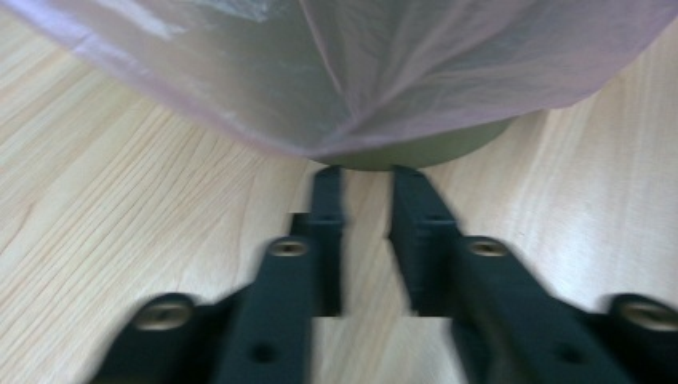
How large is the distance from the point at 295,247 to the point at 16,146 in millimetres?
213

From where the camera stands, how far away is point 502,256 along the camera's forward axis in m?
0.072

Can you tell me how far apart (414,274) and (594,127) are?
0.138 meters

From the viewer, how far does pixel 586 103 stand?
16.9cm

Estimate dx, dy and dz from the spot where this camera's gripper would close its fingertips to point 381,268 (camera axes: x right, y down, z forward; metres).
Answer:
(0.007, 0.022, 0.023)

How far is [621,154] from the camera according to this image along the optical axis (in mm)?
152

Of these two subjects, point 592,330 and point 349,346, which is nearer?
point 592,330

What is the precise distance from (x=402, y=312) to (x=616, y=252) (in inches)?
3.35

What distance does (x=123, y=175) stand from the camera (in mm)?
175

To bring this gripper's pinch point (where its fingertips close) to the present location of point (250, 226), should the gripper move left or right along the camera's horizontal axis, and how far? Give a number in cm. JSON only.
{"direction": "left", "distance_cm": 4.9}

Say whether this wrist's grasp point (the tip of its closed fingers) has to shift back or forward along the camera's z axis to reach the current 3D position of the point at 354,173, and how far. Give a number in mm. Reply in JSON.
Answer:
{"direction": "forward", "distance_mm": 48}

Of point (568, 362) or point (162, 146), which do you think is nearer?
point (568, 362)

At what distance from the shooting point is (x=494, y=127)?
0.509ft

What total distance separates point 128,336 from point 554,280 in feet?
0.442

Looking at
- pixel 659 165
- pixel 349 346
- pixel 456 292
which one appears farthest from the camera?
pixel 659 165

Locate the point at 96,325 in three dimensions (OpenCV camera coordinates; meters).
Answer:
(-0.096, 0.053, 0.136)

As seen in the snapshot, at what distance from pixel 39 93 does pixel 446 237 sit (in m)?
0.265

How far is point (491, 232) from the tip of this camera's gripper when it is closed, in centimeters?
5.9

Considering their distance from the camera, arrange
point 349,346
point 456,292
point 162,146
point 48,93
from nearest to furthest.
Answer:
1. point 456,292
2. point 349,346
3. point 162,146
4. point 48,93

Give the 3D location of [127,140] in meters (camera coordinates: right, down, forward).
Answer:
(-0.116, -0.028, 0.188)

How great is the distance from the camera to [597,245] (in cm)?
13.3

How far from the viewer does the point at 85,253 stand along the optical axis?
0.502ft

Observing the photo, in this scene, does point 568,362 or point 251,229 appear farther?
point 251,229

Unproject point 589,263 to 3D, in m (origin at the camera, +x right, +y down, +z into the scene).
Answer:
(0.094, 0.027, 0.130)

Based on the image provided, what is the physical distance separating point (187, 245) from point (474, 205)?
12.4cm

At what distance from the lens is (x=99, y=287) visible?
144mm

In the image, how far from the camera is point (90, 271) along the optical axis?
0.486 ft
